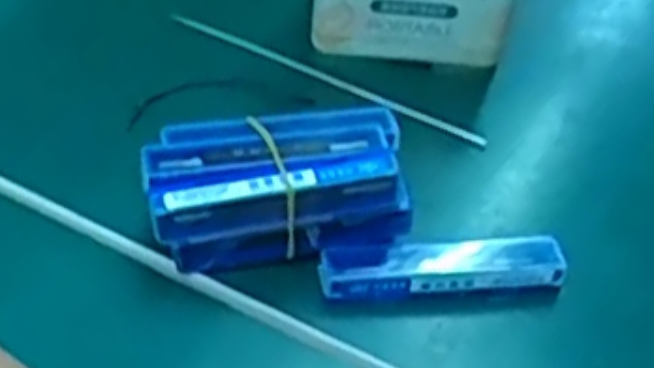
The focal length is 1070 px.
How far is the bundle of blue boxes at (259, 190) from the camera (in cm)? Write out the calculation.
Endpoints: (148, 205), (400, 170)
Real span ≈ 9.5 cm
Span in the image = √((400 − 148)² + (205 − 170)²) = 254 px
Distance = focal length × real span / span in the image = 1070 × 9.5 / 254 = 40.0 cm
